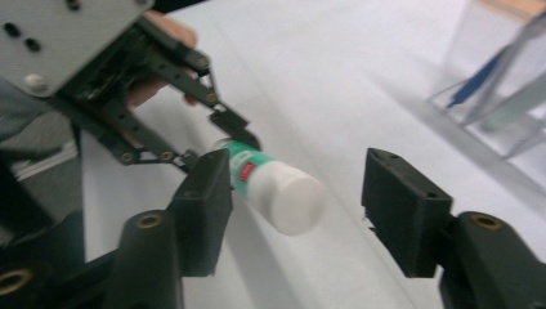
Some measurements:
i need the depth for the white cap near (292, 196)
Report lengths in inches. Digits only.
4.8
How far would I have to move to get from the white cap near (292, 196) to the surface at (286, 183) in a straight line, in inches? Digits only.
0.3
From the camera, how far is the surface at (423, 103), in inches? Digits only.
10.5
